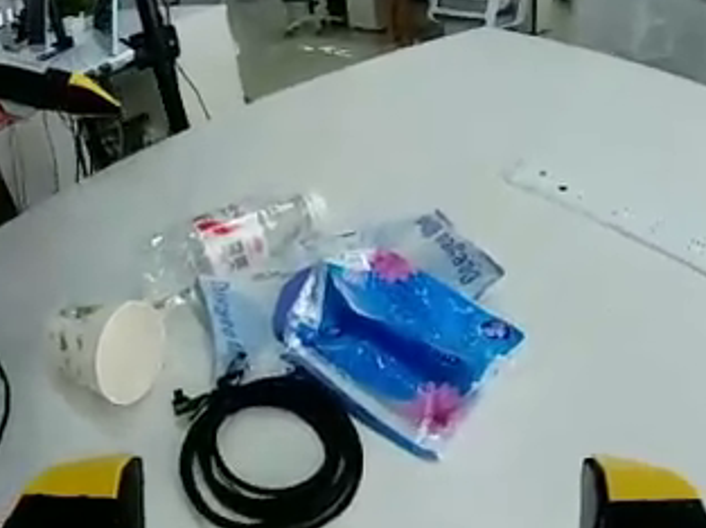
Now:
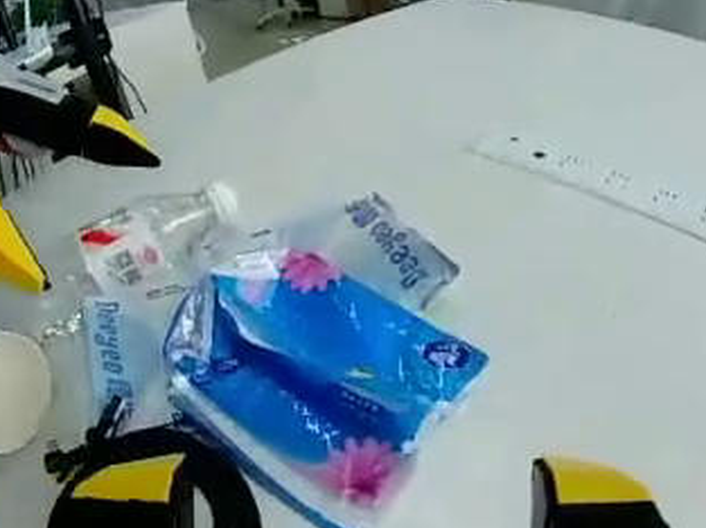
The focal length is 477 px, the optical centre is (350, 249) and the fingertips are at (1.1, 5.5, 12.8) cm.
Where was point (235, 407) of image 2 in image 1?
[342, 361]
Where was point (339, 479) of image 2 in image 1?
[421, 412]
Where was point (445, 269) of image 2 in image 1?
[493, 271]
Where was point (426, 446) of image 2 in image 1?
[486, 390]
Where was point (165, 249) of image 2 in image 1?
[269, 242]
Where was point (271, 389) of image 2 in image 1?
[369, 349]
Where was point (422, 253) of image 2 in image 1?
[477, 259]
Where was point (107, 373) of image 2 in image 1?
[225, 336]
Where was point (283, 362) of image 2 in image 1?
[381, 328]
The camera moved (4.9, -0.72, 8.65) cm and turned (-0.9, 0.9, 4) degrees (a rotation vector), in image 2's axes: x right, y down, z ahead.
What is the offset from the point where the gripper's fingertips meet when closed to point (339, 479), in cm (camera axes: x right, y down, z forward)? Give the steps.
Match in image 1: (421, 412)
Lens distortion: too large to triangulate
Depth ≈ 18.2 cm
Right of the camera ≈ -0.5 cm
Down from the camera ≈ 9.6 cm
From the fingertips = (right, down, depth) − fingertips = (-0.5, 9.6, 18.2) − (1.1, 5.5, 12.8) = (-1.6, 4.1, 5.4) cm
Would the fingertips close on that exact spot? no
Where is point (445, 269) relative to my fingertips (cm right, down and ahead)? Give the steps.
Match in image 1: (493, 271)
Lens distortion: too large to triangulate
Depth ≈ 25.1 cm
Right of the camera = (x − centre x) × depth / focal length = (445 − 350) × 25.1 / 477 = 5.0 cm
Down from the camera = (y − centre y) × depth / focal length = (269 − 249) × 25.1 / 477 = 1.1 cm
From the fingertips = (right, down, depth) − fingertips = (5.0, 1.1, 25.1) − (1.1, 5.5, 12.8) = (3.9, -4.4, 12.3) cm
Would the fingertips close on that exact spot? no
